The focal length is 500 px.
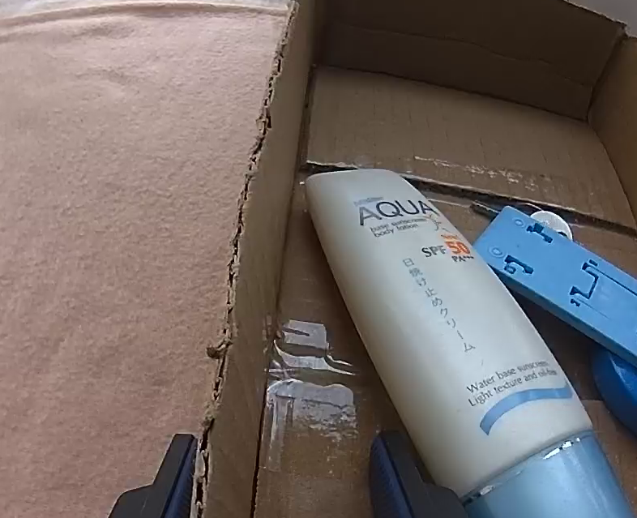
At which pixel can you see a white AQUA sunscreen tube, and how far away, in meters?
(438, 331), 0.116 meters

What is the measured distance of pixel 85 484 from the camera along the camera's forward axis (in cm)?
11.5

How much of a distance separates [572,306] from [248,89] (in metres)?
0.17

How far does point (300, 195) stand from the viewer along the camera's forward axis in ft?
0.58

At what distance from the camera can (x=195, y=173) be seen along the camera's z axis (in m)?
0.19

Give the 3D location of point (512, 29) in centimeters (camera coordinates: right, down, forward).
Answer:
(9.4, -11.3, 21.2)

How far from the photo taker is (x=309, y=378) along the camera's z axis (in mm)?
136

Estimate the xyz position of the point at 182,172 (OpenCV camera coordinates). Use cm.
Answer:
(-5.2, -3.4, 18.6)

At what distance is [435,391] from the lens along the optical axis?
109 mm

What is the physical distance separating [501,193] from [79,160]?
171 millimetres

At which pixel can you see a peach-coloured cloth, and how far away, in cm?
[12, 225], 16.4 cm

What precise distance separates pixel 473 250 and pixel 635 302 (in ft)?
0.21

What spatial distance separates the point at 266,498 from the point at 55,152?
0.16 m

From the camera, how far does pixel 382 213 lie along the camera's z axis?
14.6 cm

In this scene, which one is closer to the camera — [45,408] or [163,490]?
[163,490]

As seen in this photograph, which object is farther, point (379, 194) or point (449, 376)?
point (379, 194)

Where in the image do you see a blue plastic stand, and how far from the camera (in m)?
(579, 286), 0.150 m

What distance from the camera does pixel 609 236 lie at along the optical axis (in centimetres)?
18.8

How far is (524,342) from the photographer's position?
0.12 metres

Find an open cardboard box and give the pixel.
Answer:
(458, 120)

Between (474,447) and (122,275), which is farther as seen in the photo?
(122,275)
